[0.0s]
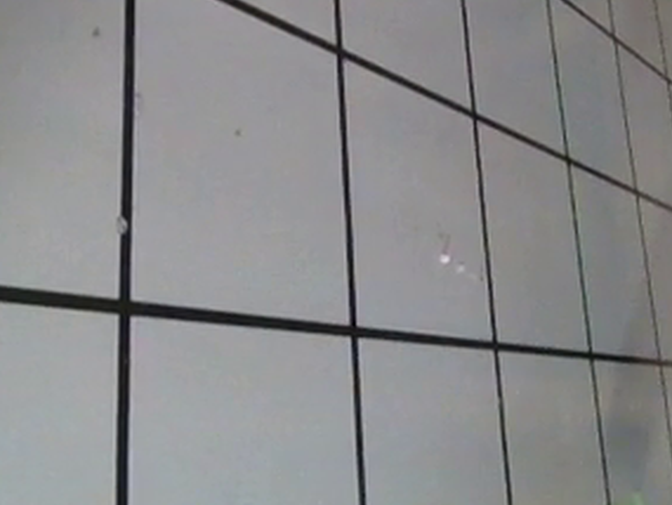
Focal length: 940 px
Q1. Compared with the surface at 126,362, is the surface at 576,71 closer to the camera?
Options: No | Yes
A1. No

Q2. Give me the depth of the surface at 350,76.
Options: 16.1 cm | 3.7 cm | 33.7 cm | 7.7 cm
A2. 33.7 cm

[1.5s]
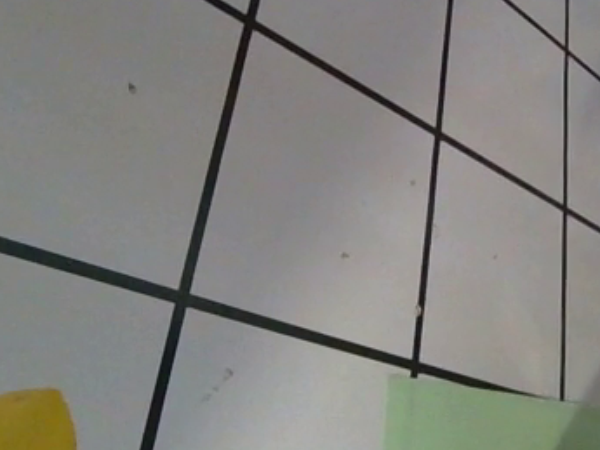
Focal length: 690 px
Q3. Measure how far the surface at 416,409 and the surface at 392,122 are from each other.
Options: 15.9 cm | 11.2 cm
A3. 11.2 cm

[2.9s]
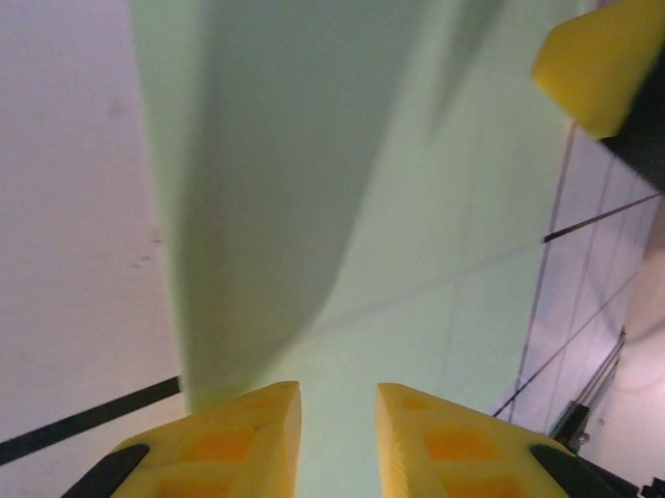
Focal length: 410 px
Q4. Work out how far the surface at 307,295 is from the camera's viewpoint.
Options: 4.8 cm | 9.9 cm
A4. 9.9 cm

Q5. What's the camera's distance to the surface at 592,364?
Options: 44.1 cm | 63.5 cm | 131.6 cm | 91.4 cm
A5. 44.1 cm

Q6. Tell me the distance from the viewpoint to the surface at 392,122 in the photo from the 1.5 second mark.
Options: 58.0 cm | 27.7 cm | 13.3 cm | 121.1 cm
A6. 27.7 cm

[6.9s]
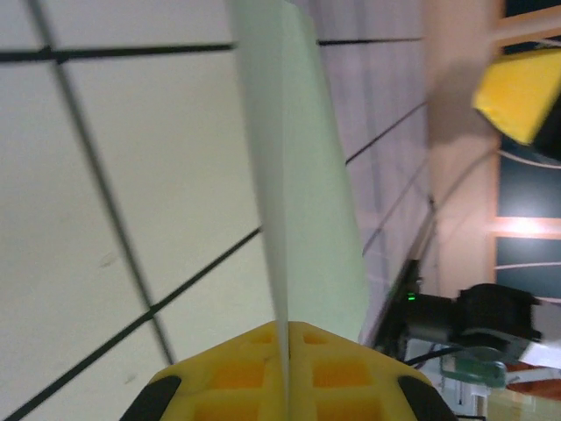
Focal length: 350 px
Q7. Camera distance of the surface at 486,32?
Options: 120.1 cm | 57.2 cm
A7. 57.2 cm

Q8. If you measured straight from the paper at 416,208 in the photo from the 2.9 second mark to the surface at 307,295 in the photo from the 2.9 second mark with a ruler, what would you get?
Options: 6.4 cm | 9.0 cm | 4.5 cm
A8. 4.5 cm

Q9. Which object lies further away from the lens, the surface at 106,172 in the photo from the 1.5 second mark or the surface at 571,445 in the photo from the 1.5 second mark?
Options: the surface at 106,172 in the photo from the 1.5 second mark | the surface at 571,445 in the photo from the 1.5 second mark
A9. the surface at 571,445 in the photo from the 1.5 second mark

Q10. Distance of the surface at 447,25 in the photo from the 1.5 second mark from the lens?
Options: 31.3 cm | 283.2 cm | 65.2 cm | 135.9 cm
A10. 31.3 cm

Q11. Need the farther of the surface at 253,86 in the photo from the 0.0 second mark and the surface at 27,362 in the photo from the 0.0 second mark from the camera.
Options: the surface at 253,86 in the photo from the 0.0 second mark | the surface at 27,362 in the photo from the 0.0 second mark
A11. the surface at 253,86 in the photo from the 0.0 second mark

